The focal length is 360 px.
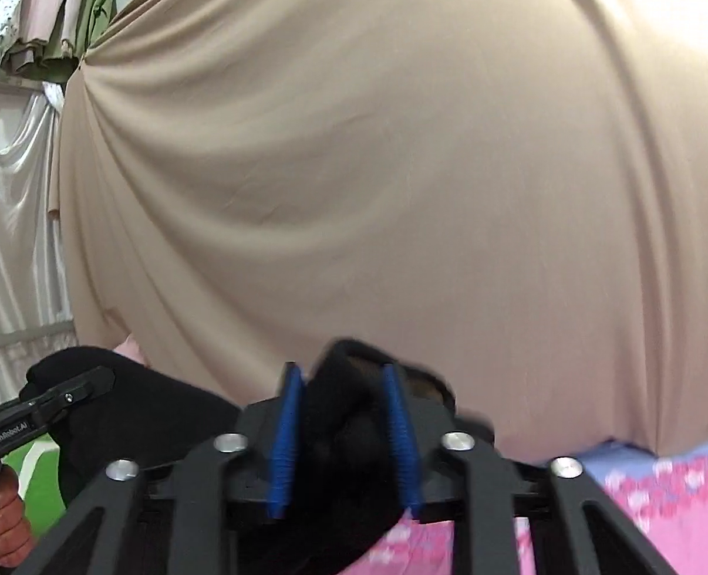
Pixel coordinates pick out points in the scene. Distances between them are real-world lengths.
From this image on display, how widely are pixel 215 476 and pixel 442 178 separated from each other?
388mm

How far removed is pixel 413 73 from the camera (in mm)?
366

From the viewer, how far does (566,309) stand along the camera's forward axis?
0.389 m

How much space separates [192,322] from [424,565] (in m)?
0.551

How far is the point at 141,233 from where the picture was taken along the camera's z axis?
609 millimetres

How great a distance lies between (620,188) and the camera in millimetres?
324

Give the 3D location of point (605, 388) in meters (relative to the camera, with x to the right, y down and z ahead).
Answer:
(0.348, 0.140, 0.401)

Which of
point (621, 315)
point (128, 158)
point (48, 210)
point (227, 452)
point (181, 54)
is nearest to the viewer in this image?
point (227, 452)

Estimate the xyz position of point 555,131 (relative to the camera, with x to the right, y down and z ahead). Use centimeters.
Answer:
(22.5, -17.2, 33.4)

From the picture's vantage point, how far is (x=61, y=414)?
0.461 feet

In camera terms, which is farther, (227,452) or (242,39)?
(242,39)

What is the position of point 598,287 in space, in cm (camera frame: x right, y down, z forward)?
(29.6, 0.1, 37.0)

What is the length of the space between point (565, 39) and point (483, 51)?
10.6 centimetres

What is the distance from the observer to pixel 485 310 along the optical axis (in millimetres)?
419

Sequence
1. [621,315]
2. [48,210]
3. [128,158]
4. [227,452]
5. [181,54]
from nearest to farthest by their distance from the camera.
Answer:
[227,452] < [621,315] < [181,54] < [128,158] < [48,210]

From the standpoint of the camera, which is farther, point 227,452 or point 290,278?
point 290,278

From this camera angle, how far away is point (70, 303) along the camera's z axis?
2.600 feet

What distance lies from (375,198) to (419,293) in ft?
0.412

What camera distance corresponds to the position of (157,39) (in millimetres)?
477

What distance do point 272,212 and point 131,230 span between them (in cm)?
36.3

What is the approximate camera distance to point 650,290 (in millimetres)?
348

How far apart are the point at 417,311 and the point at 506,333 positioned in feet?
0.380
